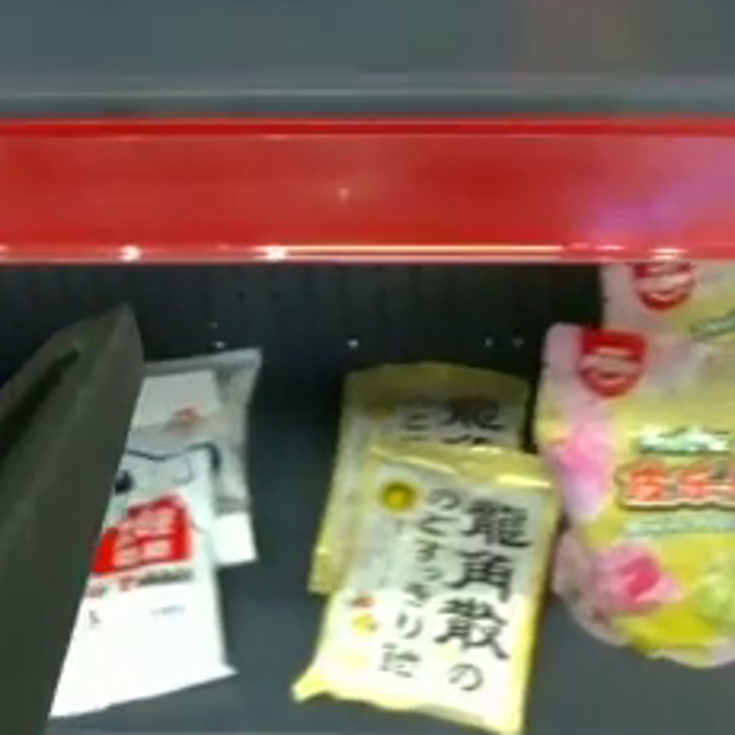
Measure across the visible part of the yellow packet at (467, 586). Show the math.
Physical span ≈ 12.2 cm
Edges: (345, 562), (543, 601)
Span in pixels = √((543 - 345)² + (601 - 562)²) = 202 px
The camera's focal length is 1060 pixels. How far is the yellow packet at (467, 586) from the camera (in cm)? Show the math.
Depth = focal length · physical span / span in pixels = 1060 · 12.2 / 202 = 64.0 cm
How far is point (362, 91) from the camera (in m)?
0.294
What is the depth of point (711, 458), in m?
0.552
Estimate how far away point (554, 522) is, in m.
0.680
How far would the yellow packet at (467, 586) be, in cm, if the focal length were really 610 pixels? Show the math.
Depth = focal length · physical span / span in pixels = 610 · 12.2 / 202 = 36.8 cm
